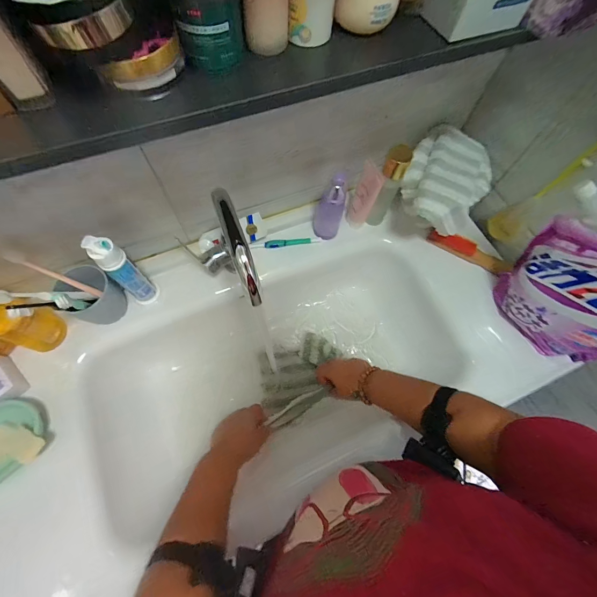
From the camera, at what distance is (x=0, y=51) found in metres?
0.213

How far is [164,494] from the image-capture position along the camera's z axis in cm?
51.0

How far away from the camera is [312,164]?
50.2cm

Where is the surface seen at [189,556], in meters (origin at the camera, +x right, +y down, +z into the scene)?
(-0.128, 0.303, 0.355)

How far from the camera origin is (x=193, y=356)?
2.029 ft

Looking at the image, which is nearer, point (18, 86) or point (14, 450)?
point (18, 86)

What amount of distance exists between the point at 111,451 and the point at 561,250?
2.508ft

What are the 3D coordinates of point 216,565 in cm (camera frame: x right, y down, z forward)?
(-9.3, 30.4, 34.5)

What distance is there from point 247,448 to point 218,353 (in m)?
0.231

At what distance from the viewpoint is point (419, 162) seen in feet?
1.809

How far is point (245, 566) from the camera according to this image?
1.116ft

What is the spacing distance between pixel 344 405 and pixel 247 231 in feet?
1.243

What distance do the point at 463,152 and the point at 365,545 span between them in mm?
603

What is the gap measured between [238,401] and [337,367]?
22.3 cm

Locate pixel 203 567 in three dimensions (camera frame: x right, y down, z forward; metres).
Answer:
(-0.107, 0.305, 0.342)

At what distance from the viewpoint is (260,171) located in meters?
0.486

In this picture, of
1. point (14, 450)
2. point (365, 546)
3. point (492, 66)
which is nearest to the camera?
point (365, 546)

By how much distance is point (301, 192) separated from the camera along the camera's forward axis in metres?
0.547

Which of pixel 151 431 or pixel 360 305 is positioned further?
pixel 360 305

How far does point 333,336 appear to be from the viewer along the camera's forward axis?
0.690 m

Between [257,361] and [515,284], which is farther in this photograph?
[257,361]

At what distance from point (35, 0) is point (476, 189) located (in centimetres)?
56.9

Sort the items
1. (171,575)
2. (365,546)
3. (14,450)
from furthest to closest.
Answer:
(14,450), (171,575), (365,546)
